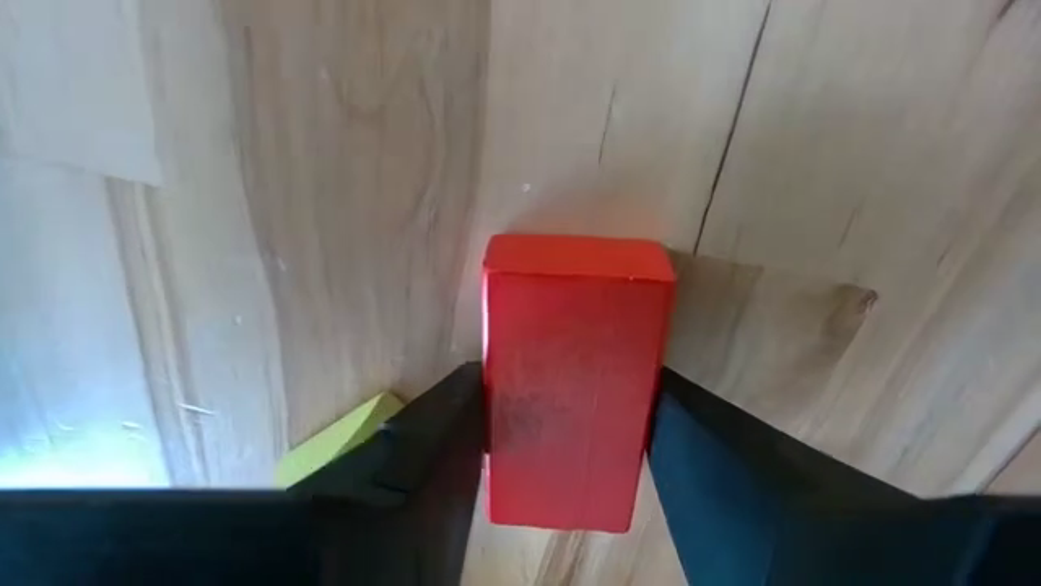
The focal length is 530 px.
- the red block grasp width (centimeters): 3.0
- the red block camera range (centimeters): 9.2
- the tabletop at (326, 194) depth estimate (centimeters): 9.3
